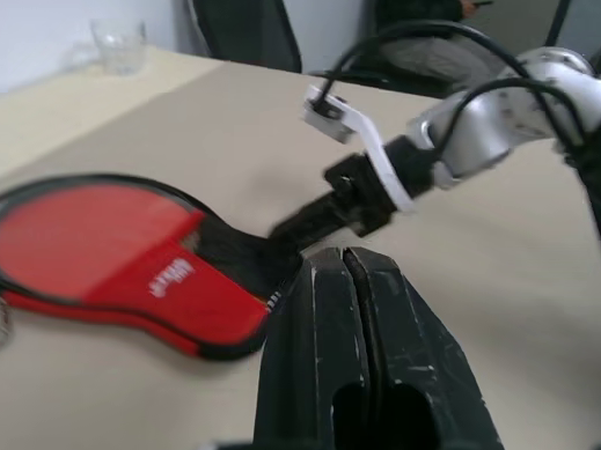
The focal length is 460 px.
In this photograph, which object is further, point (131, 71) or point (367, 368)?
point (131, 71)

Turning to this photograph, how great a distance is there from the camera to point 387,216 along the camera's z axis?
0.32m

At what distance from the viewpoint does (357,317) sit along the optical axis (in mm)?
69

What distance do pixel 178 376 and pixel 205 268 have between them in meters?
0.09

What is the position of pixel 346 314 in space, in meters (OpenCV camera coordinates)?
(0.007, 0.013, 0.069)

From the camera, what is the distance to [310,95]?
0.31 m

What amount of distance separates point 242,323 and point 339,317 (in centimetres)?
24.7

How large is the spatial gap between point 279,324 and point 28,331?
0.29m

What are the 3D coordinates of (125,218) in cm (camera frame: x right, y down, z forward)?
(-15.1, -0.6, 39.7)

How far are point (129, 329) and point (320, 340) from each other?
0.28m

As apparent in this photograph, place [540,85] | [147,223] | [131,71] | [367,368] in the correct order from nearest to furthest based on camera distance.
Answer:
[367,368], [540,85], [147,223], [131,71]

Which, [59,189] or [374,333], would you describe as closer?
[374,333]

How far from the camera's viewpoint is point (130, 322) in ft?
1.00

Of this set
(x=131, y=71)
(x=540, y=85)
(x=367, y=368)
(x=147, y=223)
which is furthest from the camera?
(x=131, y=71)

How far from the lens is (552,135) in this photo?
0.29 meters

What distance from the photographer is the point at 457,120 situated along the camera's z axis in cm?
29.3

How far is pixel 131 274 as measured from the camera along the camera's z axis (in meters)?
0.34

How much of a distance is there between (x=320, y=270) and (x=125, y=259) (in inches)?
12.04

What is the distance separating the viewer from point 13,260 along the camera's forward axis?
338mm

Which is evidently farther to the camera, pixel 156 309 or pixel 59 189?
pixel 59 189

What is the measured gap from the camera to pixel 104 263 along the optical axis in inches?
13.66

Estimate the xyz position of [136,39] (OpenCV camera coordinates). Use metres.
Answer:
(-0.275, -0.311, 0.762)

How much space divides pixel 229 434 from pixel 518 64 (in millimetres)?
277
